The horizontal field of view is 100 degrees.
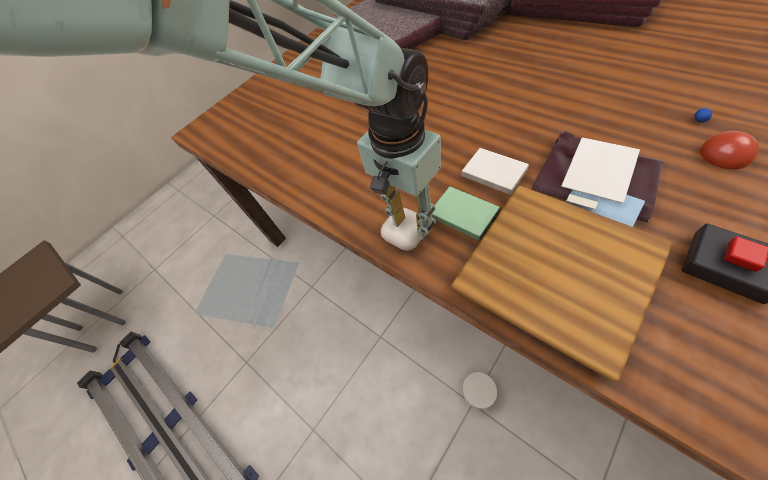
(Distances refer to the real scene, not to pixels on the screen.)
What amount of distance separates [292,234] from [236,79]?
1379 millimetres

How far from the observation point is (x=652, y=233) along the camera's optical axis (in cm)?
69.6

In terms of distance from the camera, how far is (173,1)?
16.9 cm

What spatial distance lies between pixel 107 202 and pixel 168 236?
19.04 inches

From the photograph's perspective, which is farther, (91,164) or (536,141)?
(91,164)

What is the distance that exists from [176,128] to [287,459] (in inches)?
84.12

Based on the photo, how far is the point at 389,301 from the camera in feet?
4.99

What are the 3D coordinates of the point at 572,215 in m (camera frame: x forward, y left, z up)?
(0.707, -0.415, 0.054)

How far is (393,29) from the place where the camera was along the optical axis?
1.25 meters

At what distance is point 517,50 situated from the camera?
1144 millimetres

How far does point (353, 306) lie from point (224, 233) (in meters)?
0.98

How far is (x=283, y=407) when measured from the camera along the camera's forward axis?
1.35 meters

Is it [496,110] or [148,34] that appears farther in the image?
[496,110]

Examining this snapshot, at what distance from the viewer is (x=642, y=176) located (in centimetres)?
77.3

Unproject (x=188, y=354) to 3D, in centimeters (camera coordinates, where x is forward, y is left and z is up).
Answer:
(155.2, 94.4, -55.3)

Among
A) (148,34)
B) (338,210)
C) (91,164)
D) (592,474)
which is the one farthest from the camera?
(91,164)

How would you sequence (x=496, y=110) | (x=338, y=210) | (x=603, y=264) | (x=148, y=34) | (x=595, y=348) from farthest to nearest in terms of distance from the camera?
(x=496, y=110), (x=338, y=210), (x=603, y=264), (x=595, y=348), (x=148, y=34)

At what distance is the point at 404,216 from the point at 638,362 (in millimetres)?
522

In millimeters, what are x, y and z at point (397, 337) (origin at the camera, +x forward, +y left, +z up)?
(1422, -60, -432)

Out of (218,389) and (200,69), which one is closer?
(218,389)

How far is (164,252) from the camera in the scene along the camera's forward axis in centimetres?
193.8

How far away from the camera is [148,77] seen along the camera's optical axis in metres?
1.95

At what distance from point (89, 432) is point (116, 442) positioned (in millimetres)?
163
